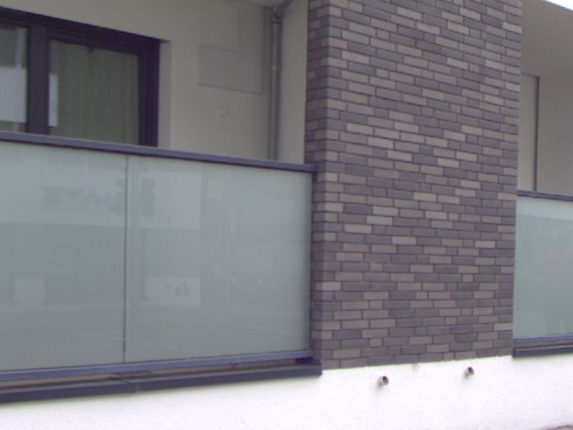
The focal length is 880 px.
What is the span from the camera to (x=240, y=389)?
5.03m

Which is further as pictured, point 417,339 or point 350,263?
point 417,339

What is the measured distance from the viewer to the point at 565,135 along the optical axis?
9.50m

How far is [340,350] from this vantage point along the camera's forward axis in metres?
5.51

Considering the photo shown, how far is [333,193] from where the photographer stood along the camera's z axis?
5.50m

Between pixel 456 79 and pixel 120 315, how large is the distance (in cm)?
299

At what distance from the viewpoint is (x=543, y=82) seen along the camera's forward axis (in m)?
9.74

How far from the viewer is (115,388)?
4.48 metres

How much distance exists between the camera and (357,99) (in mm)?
5622

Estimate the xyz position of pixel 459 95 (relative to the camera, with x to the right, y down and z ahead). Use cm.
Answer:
(123, -81, 628)

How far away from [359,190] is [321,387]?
123 centimetres

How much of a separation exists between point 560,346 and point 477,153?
69.9 inches

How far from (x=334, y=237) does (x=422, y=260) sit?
845mm

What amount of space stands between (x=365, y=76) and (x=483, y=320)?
1999 millimetres

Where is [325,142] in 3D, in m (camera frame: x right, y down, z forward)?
(0.24, -0.43, 5.49)

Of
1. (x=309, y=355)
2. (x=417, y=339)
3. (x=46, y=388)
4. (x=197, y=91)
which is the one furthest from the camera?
(x=197, y=91)

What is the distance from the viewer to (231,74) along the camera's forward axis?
23.5 feet

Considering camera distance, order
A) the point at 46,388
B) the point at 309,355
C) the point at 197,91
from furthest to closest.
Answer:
the point at 197,91 > the point at 309,355 > the point at 46,388

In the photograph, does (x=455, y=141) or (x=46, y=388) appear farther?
(x=455, y=141)

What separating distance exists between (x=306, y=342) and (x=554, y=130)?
207 inches

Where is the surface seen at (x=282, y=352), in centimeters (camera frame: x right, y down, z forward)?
(-3, 81, 530)

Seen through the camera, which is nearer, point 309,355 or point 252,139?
point 309,355

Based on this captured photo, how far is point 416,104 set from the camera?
5.98 m
